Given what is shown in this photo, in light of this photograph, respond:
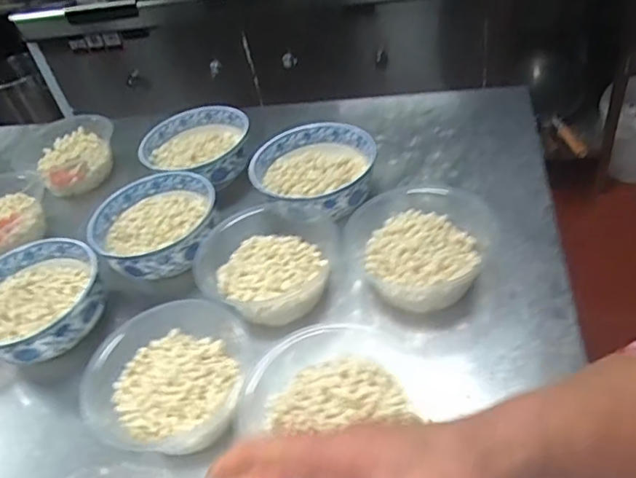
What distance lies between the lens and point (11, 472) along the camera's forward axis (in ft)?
1.958

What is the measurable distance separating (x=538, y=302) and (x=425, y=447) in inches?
16.38

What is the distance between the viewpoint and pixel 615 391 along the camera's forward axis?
31.0 cm

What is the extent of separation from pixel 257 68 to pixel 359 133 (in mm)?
1137

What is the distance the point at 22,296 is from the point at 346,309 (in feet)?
1.313

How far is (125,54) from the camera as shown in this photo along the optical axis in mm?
1860

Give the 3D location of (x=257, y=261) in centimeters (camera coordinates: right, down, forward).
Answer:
(-7.6, 2.8, 69.4)

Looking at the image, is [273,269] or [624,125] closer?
[273,269]

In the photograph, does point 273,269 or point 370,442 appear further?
point 273,269

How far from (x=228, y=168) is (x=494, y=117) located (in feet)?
1.440

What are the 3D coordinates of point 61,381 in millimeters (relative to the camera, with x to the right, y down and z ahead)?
(-320, 178, 696)

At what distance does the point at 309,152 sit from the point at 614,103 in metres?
1.239

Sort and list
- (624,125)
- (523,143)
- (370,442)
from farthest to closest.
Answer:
(624,125) → (523,143) → (370,442)

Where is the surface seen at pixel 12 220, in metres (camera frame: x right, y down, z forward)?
(-0.449, -0.027, 0.821)

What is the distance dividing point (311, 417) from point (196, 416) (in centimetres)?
11.6

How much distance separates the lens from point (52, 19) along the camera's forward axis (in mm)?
1771

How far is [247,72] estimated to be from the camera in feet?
5.972

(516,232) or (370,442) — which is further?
(516,232)

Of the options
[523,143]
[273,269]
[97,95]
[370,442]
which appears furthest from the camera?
[97,95]

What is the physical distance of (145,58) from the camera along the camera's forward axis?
6.086 feet

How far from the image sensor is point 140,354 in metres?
0.612

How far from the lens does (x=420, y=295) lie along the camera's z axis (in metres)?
0.610

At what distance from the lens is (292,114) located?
1033 mm
